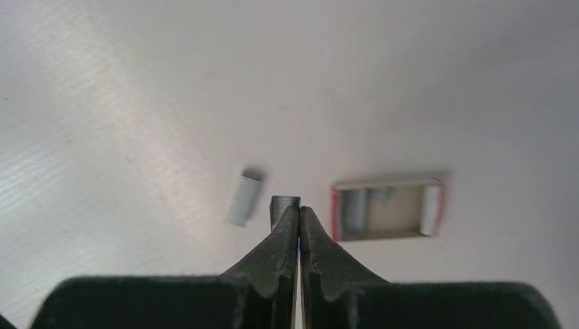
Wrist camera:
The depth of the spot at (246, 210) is 8.4 in.
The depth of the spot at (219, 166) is 8.2 in.
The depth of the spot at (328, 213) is 8.6 in.
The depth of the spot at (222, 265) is 9.2 in.
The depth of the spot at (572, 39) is 7.0 in.
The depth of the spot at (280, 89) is 7.5 in.
